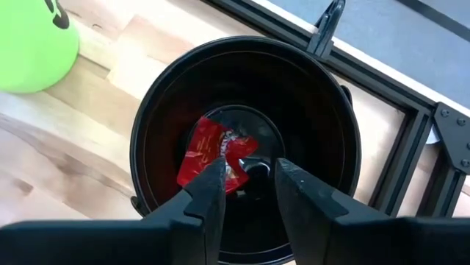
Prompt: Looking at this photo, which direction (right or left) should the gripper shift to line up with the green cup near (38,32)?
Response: left

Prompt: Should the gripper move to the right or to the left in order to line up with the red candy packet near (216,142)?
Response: left

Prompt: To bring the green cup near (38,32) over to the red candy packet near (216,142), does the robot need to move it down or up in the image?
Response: down

